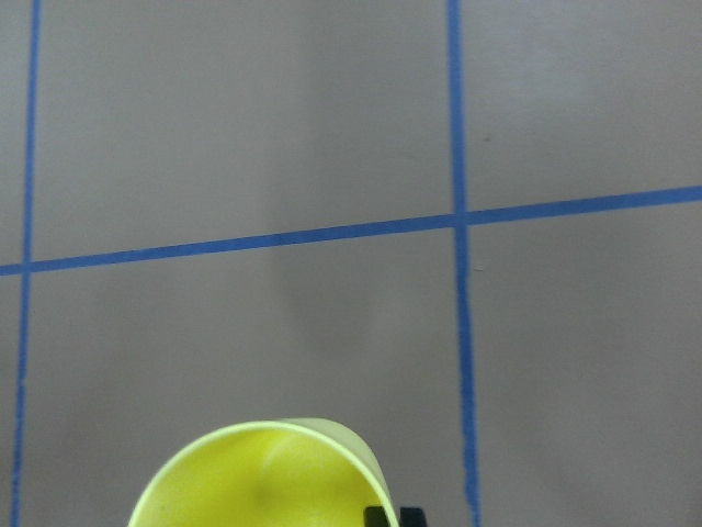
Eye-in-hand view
i need the depth for the spot at pixel [258, 316]
=> Roughly 392 millimetres from the viewpoint.
Which is nearer to the camera, would you say: the spot at pixel [203, 27] or the spot at pixel [436, 480]?
=> That would be the spot at pixel [436, 480].
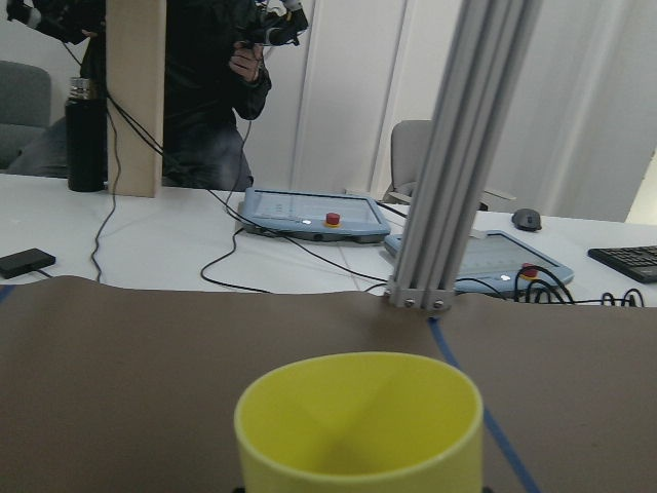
i need the depth for the spot at pixel [161, 229]
=> Roughly 882 millimetres from the viewpoint.
Which is nearer to the camera, would you say: the spot at pixel [360, 182] or the spot at pixel [551, 239]?
=> That would be the spot at pixel [551, 239].
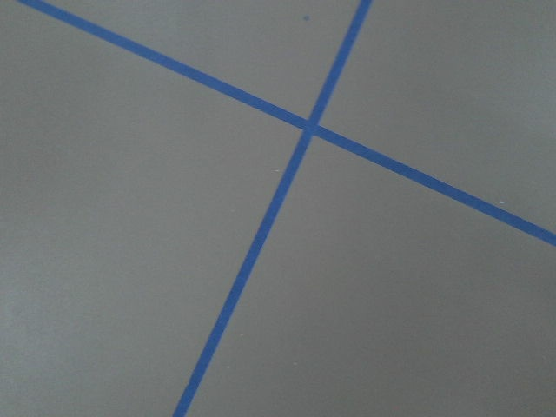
i need the depth for the spot at pixel [221, 241]
=> Roughly 369 millimetres from the viewpoint.
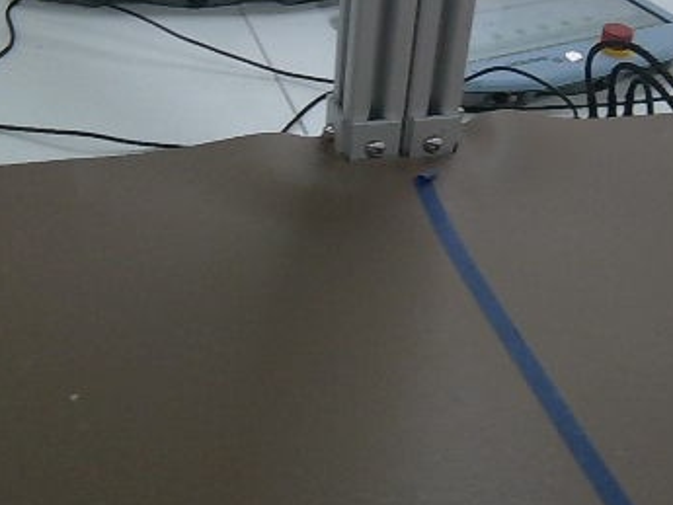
i need the depth for the spot at pixel [6, 225]
=> Roughly 414 millimetres from the viewpoint.
